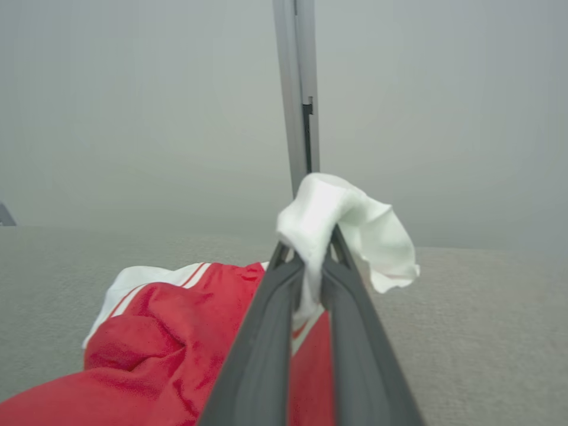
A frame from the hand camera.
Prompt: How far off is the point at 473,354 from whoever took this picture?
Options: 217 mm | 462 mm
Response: 217 mm

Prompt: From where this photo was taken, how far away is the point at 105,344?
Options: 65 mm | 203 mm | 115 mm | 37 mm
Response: 203 mm

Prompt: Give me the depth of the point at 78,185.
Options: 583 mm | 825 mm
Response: 825 mm

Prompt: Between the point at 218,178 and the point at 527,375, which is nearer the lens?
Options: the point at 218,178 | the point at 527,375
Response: the point at 527,375

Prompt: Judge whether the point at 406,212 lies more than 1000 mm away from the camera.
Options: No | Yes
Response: No

